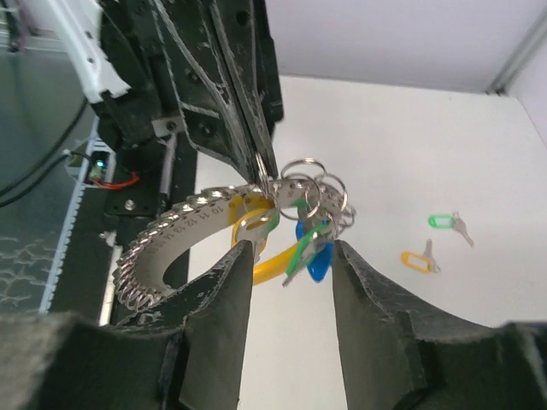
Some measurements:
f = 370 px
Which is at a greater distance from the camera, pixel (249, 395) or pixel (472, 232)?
Pixel (472, 232)
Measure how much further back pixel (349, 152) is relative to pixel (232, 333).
55.5 centimetres
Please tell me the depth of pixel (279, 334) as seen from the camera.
46.9 centimetres
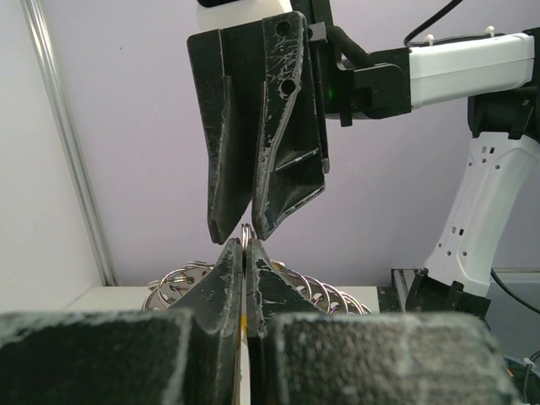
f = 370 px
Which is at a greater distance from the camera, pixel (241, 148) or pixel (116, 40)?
Pixel (116, 40)
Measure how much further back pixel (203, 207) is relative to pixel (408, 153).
12.2 centimetres
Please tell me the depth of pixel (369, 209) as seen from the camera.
78.4 centimetres
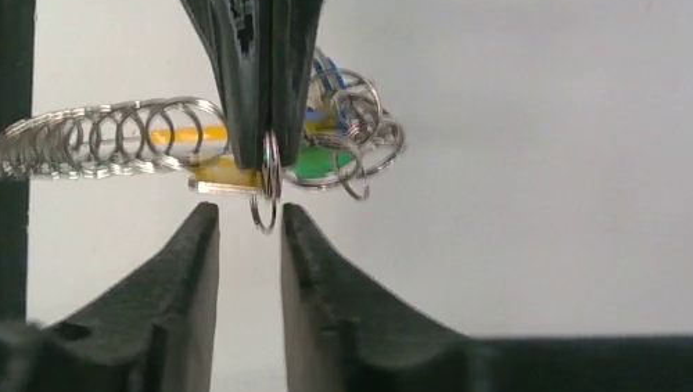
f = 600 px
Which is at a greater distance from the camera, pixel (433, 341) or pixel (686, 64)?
Pixel (686, 64)
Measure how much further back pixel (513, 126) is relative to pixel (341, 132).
38.6 centimetres
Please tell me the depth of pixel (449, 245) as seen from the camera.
53.8 centimetres
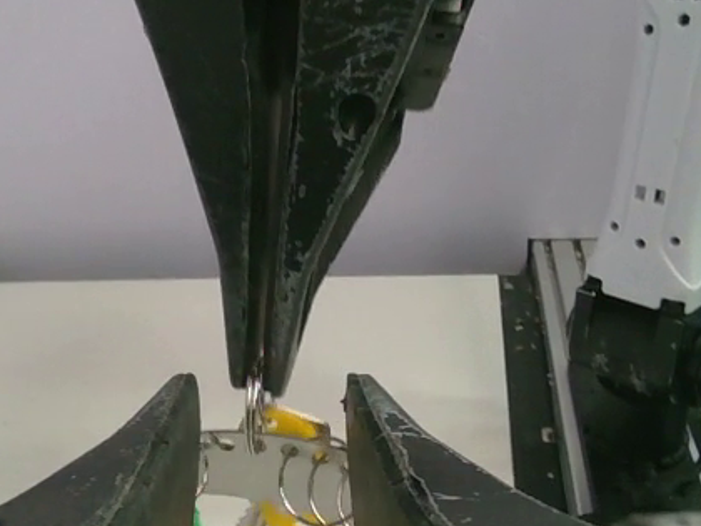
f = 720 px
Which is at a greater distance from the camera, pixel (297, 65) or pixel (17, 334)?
Pixel (17, 334)
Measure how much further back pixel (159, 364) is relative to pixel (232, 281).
51.9 centimetres
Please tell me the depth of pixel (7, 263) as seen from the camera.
90.7 centimetres
